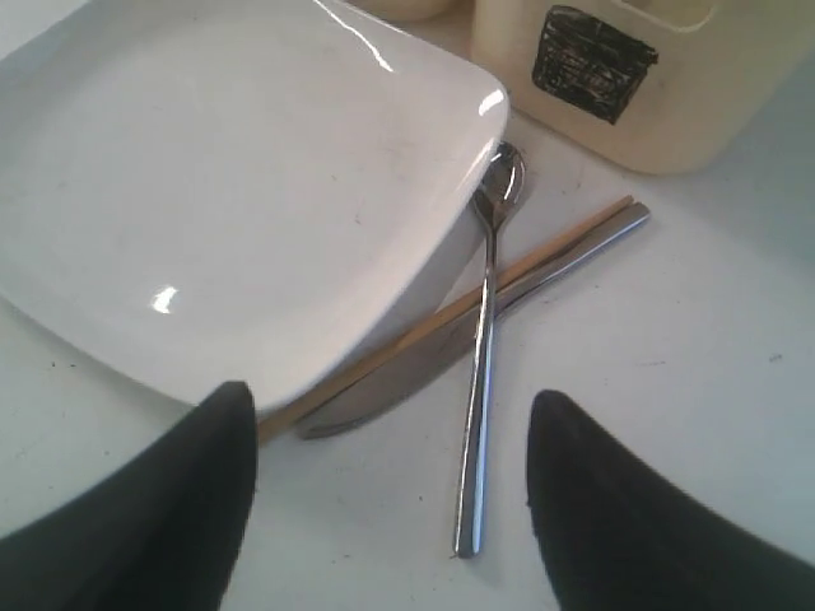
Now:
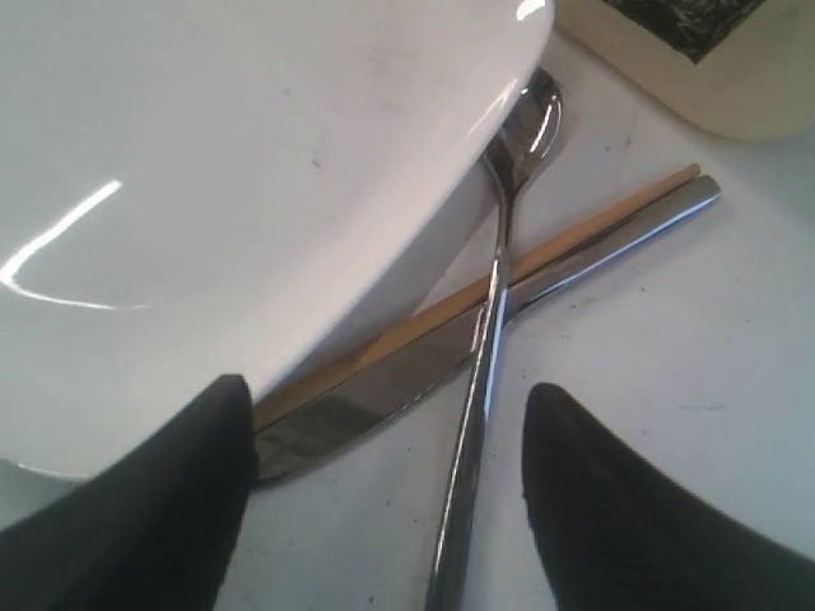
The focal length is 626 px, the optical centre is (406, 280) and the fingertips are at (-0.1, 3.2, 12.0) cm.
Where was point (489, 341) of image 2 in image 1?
[486, 330]
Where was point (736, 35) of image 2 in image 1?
[632, 103]
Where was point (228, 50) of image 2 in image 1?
[291, 152]
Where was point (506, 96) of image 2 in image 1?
[479, 163]
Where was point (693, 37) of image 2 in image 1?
[607, 108]
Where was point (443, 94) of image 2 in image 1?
[438, 167]
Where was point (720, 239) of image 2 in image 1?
[652, 246]
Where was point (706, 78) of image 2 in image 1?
[623, 135]
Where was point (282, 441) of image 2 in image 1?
[351, 400]
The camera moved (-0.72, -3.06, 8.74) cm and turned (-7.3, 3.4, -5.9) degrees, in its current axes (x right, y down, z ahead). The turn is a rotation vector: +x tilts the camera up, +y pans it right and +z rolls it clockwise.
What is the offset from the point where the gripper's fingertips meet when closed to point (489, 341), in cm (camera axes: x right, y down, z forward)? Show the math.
Match in image 1: (486, 330)
Lens distortion: small
Without the rotation = (486, 330) rotated by (7.3, -3.4, 5.9) degrees = (447, 256)
Shift in y = 256 - 341 = -85 px
Pixels from centre = 256 - 280 = -24 px
Depth = (focal length * move down - pixels from centre * move ahead) / shift = (626 * (-3.06) - (-24) * 8.74) / (-85) = (-1915.56 - (-209.76)) / (-85) = -1705.8 / (-85) = 20.1 cm
Right of the camera = (x - centre x) * depth / focal length = (489 - 406) * 20.1 / 626 = 2.7 cm
Down from the camera = (y - centre y) * depth / focal length = (341 - 280) * 20.1 / 626 = 2.0 cm
Offset = (right, down, depth) - fingertips = (2.7, 2.0, 20.1) - (-0.1, 3.2, 12.0) = (2.8, -1.2, 8.1) cm
Between the fingers? no
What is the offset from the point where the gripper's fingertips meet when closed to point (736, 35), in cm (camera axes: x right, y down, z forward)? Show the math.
Match in image 1: (632, 103)
Lens distortion: small
Without the rotation = (632, 103) rotated by (7.3, -3.4, 5.9) degrees = (621, 41)
Shift in x = 621 - 736 = -115 px
Pixels from centre = 621 - 406 = 215 px
Depth = (focal length * move right - pixels from centre * move ahead) / shift = (626 * (-0.72) - 215 * 8.74) / (-115) = (-450.72 - 1879.1) / (-115) = -2329.82 / (-115) = 20.3 cm
Right of the camera = (x - centre x) * depth / focal length = (736 - 406) * 20.3 / 626 = 10.7 cm
Down from the camera = (y - centre y) * depth / focal length = (35 - 280) * 20.3 / 626 = -7.9 cm
Offset = (right, down, depth) - fingertips = (10.7, -7.9, 20.3) - (-0.1, 3.2, 12.0) = (10.8, -11.1, 8.3) cm
Between the fingers? no
